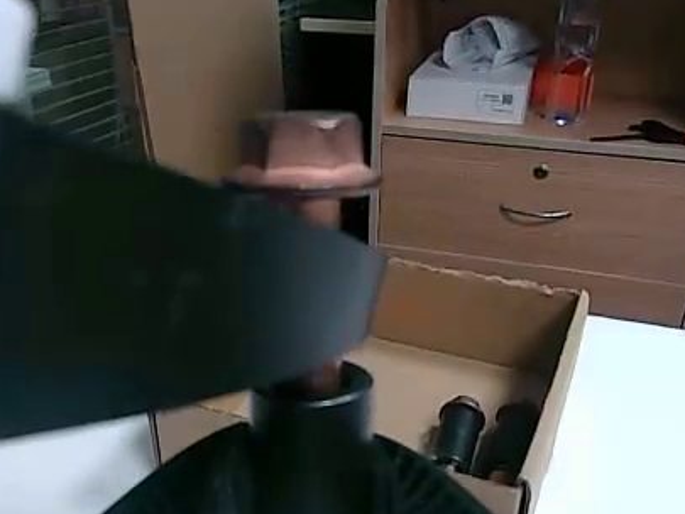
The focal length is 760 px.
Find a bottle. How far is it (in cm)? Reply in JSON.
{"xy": [580, 21], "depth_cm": 109.9}
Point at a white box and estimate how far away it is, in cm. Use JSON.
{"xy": [494, 97], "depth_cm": 116.2}
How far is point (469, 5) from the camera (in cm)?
129.3
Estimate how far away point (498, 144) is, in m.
1.128
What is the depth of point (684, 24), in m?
1.204
